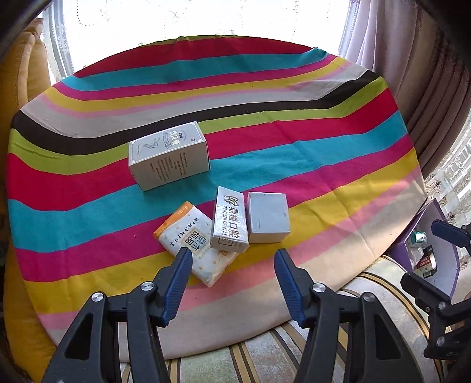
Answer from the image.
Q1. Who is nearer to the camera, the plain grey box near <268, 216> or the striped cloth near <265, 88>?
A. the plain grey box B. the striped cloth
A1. A

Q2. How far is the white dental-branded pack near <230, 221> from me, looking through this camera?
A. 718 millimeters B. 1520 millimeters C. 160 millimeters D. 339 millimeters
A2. C

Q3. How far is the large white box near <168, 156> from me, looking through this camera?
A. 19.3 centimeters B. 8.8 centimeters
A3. A

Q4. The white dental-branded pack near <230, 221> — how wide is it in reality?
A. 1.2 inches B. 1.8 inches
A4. A

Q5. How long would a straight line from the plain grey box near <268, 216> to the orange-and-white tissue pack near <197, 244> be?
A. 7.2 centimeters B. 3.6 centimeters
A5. A

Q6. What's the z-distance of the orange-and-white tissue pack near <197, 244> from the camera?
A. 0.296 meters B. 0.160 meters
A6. B

